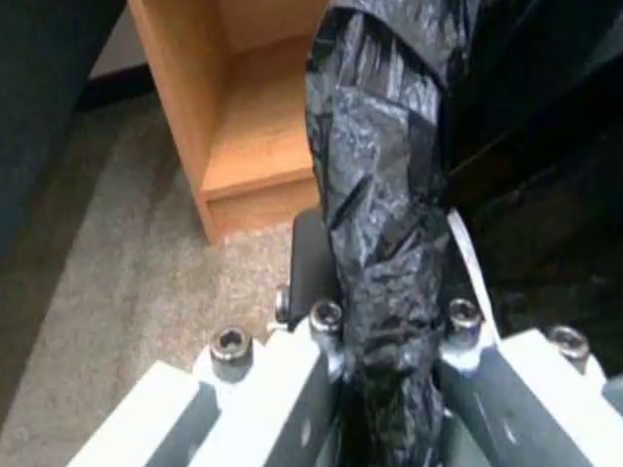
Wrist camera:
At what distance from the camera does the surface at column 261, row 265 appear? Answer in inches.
24.8 inches.
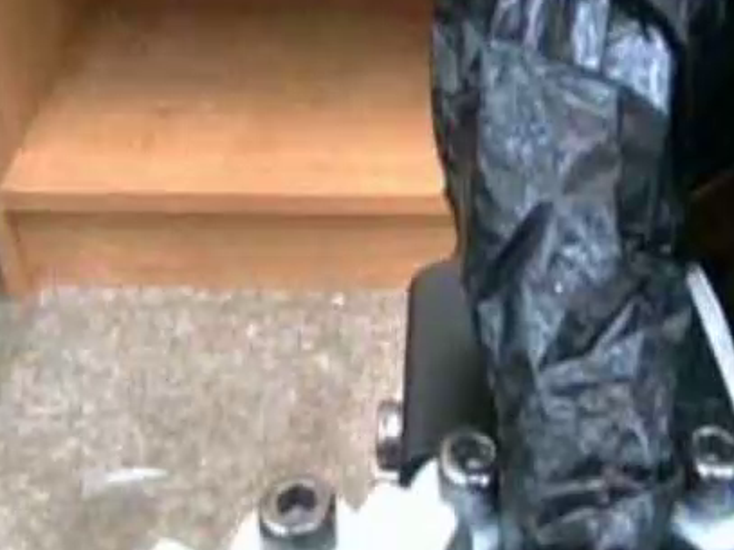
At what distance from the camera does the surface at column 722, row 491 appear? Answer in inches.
3.5 inches.
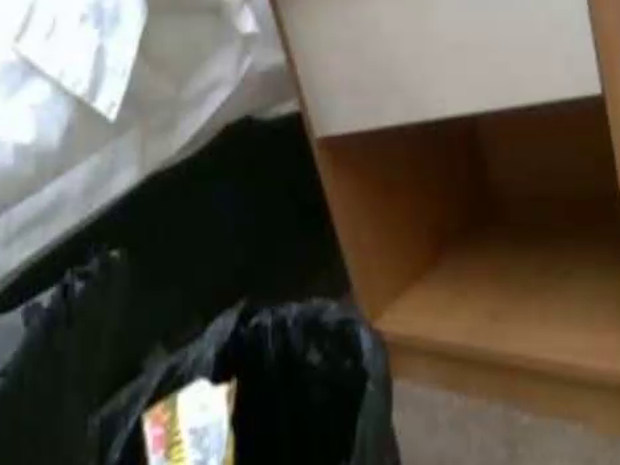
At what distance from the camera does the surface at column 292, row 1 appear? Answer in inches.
29.2 inches.
